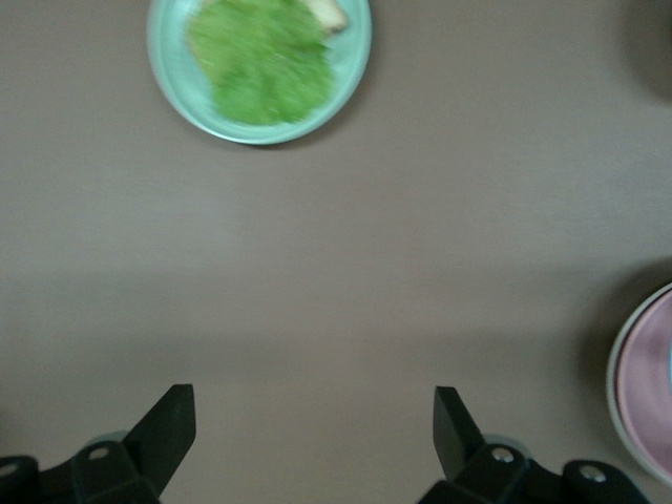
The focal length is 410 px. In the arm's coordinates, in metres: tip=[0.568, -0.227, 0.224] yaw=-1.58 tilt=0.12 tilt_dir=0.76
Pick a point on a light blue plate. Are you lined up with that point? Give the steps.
Light blue plate: pixel (185, 86)
Where the gripper would land: (348, 319)
Gap right in the picture ~ -0.149 m
Gap up in the picture ~ 0.223 m
Picture right, in the arm's axes = (cos(yaw), sin(yaw)) = (cos(-1.58), sin(-1.58)) = (-0.009, -1.000)
Picture up, in the arm's axes = (-sin(yaw), cos(yaw)) = (1.000, -0.009)
Move = gap right * picture right + gap up * picture up = -0.149 * (-0.009, -1.000) + 0.223 * (1.000, -0.009) = (0.224, 0.147) m
Target = tip + move = (0.568, -0.227) + (0.224, 0.147) = (0.792, -0.080) m
Distance to move = sqrt(0.224**2 + 0.147**2) = 0.268 m
Lined up (within 0.02 m)? 0.268 >= 0.02, so no
